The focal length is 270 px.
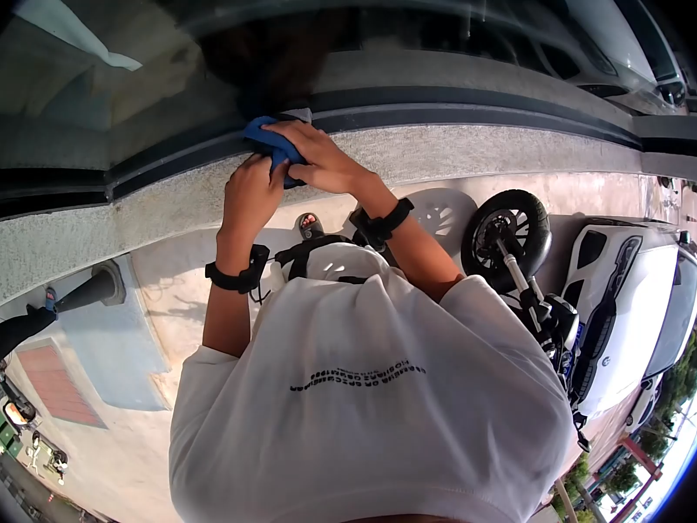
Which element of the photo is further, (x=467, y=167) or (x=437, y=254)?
(x=467, y=167)

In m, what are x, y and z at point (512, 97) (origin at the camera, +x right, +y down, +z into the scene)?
(0.374, -0.365, 0.429)

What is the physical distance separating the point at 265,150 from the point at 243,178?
6.3 cm

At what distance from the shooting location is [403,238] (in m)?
0.377

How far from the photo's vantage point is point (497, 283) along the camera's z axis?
108.1cm

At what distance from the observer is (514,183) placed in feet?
4.556

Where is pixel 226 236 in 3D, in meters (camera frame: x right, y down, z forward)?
(-0.164, -0.034, 0.334)

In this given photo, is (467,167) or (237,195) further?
(467,167)

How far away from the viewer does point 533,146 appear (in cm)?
49.8

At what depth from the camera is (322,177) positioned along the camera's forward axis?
13.57 inches

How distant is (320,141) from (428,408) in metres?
0.353

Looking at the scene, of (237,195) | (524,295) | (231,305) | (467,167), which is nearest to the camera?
(237,195)

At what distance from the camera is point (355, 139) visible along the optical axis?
0.453 meters

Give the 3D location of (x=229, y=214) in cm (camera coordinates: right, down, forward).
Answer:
(-16.1, -6.4, 33.5)

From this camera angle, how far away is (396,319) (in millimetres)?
312

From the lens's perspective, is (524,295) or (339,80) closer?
(339,80)

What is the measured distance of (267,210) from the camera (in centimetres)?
34.5

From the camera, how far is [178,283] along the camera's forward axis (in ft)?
4.466

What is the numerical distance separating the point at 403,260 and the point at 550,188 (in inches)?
71.89

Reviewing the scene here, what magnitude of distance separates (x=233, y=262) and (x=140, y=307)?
4.974 feet

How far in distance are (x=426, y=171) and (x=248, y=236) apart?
13.85 inches

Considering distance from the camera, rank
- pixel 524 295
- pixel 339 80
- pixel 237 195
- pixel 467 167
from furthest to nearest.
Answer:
pixel 524 295 > pixel 467 167 > pixel 339 80 > pixel 237 195

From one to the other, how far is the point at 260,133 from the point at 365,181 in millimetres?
171
